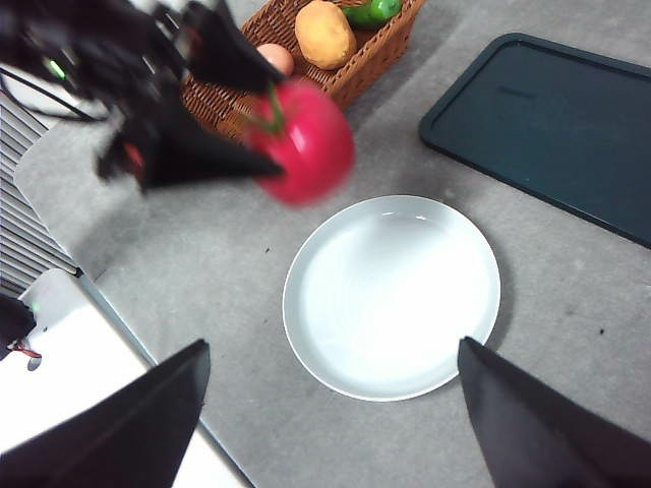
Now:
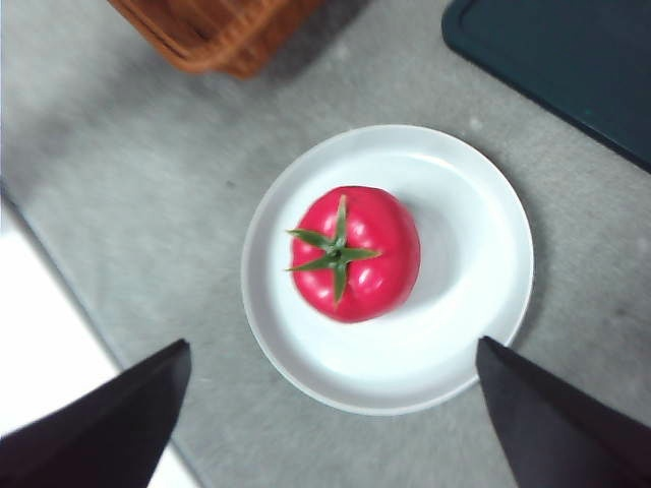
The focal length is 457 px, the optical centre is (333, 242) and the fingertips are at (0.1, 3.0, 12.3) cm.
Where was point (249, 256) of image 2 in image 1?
[287, 299]
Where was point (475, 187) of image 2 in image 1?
[452, 234]
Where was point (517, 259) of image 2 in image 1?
[488, 281]
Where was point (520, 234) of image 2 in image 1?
[489, 264]
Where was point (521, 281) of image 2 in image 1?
[493, 295]
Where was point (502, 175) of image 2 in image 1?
[472, 224]
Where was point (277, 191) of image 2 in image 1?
[306, 249]
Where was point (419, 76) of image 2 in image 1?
[406, 165]
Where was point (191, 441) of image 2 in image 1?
[242, 452]
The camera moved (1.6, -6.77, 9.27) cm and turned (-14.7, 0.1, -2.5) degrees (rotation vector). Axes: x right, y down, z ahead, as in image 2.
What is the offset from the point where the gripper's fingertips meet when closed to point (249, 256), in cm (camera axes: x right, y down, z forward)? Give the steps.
Same point in image 1: (287, 299)
Lens distortion: small
With the camera's turn undone = (287, 299) rotated by (14.7, -0.1, 2.5) degrees = (286, 179)
Shift in y = 179 - 256 = -77 px
Pixels from centre = 179 - 242 = -63 px
Depth = (focal length · move down - pixels from centre · move ahead) / shift = (457 · (-6.77) - (-63) · 9.27) / (-77) = (-3093.89 - (-584.01)) / (-77) = -2509.88 / (-77) = 32.6 cm
Right of the camera = (x - centre x) · depth / focal length = (249 - 333) · 32.6 / 457 = -6.0 cm
Down from the camera = (y - centre y) · depth / focal length = (256 - 242) · 32.6 / 457 = 1.0 cm
From the fingertips = (right, down, depth) - fingertips = (-6.0, 1.0, 32.6) - (0.1, 3.0, 12.3) = (-6.1, -2.0, 20.3) cm
Would the fingertips close on that exact spot? no
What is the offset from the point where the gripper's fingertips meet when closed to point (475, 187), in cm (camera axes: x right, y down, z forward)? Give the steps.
Same point in image 1: (452, 234)
Lens distortion: small
With the camera's turn undone = (452, 234) rotated by (14.7, -0.1, 2.5) degrees = (458, 119)
Shift in y = 119 - 187 = -68 px
Pixels from centre = 119 - 242 = -123 px
Depth = (focal length · move down - pixels from centre · move ahead) / shift = (457 · (-6.77) - (-123) · 9.27) / (-68) = (-3093.89 - (-1140.21)) / (-68) = -1953.68 / (-68) = 28.7 cm
Right of the camera = (x - centre x) · depth / focal length = (475 - 333) · 28.7 / 457 = 8.9 cm
Down from the camera = (y - centre y) · depth / focal length = (187 - 242) · 28.7 / 457 = -3.5 cm
From the fingertips = (right, down, depth) - fingertips = (8.9, -3.5, 28.7) - (0.1, 3.0, 12.3) = (8.8, -6.5, 16.4) cm
Would the fingertips close on that exact spot? no
